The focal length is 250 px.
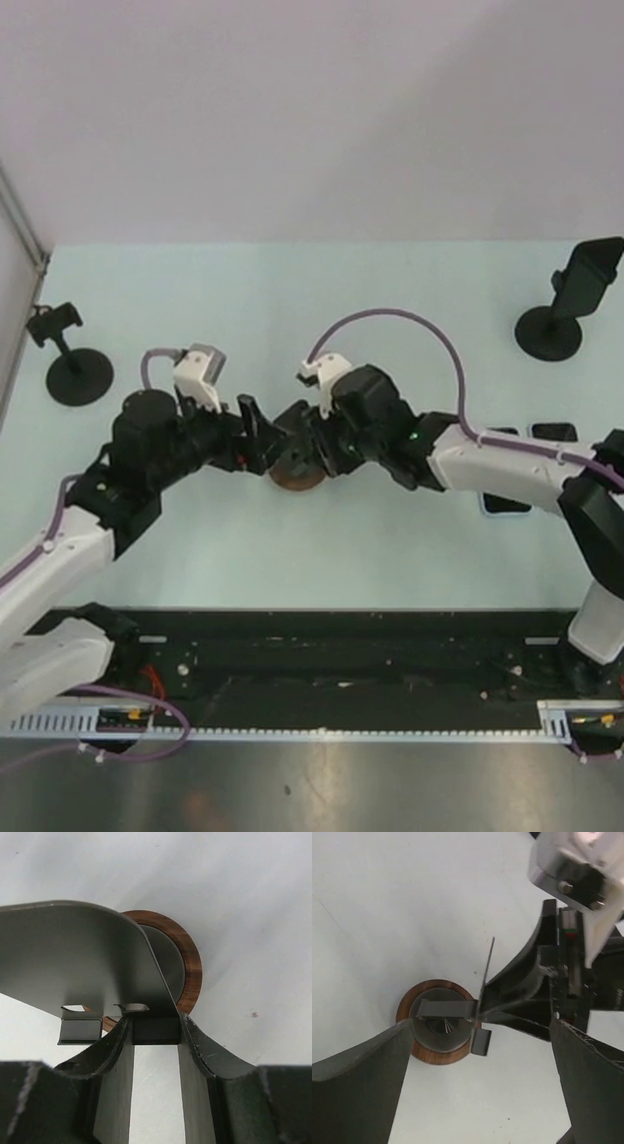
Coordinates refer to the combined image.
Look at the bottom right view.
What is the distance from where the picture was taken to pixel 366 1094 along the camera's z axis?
94 millimetres

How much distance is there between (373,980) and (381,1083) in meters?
0.208

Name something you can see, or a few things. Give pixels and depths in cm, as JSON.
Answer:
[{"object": "stand", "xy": [436, 1054], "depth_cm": 27.8}]

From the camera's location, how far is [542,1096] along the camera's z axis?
0.331 m

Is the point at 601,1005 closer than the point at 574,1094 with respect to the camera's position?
No

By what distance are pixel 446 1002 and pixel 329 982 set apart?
131 mm

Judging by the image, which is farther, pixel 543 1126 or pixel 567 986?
pixel 543 1126

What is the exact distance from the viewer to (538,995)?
0.189 metres

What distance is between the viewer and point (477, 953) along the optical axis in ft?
1.191

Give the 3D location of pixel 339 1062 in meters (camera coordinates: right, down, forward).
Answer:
(-0.043, 0.025, 0.087)

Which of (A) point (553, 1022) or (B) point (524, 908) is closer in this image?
(A) point (553, 1022)

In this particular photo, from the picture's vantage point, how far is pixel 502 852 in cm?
45.3

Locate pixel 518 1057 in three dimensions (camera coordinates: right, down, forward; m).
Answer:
(0.069, 0.093, 0.337)

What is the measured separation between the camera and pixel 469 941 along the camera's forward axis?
365 mm

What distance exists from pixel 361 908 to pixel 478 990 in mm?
179

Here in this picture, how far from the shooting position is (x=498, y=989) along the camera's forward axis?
0.808 ft

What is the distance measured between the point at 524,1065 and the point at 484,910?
0.237m

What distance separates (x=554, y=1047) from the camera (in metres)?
0.137
